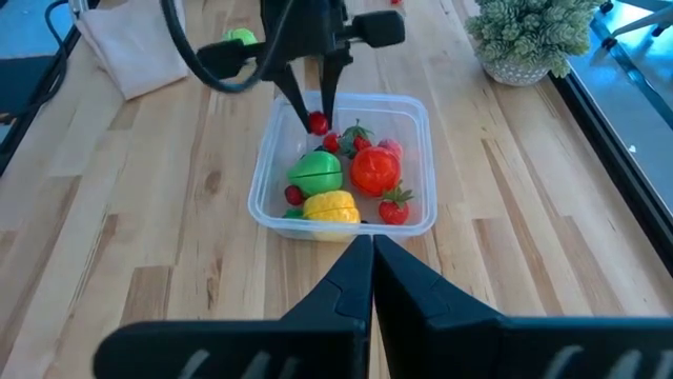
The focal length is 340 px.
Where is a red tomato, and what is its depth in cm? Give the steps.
Position in the image: (374, 166)
Edges: (350, 171), (400, 171)
Apparent size = 400 - 350 = 50 px
True size ≈ 5.3 cm
Distance from the camera = focal length * true size / apparent size = 340 * 5.3 / 50 = 36.0 cm
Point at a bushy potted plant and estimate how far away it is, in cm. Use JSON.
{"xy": [529, 32], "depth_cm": 40.2}
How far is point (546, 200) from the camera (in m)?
0.385
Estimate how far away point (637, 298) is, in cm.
32.6
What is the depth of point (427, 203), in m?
0.322
